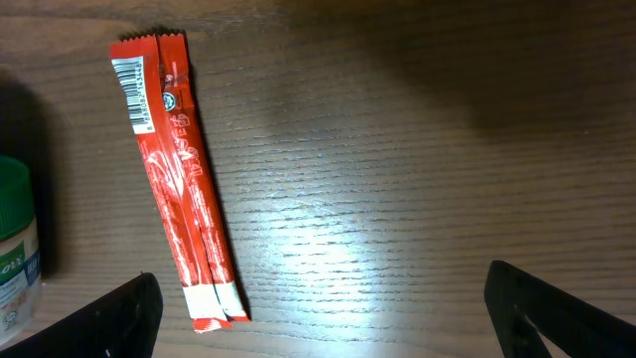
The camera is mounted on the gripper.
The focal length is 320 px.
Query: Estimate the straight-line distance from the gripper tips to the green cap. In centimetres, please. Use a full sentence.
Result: The green cap is located 15.4 centimetres from the end effector's fingertips.
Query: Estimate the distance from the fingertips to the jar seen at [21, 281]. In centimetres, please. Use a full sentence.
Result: Measured at the fingertips, my distance to the jar is 16.0 centimetres.
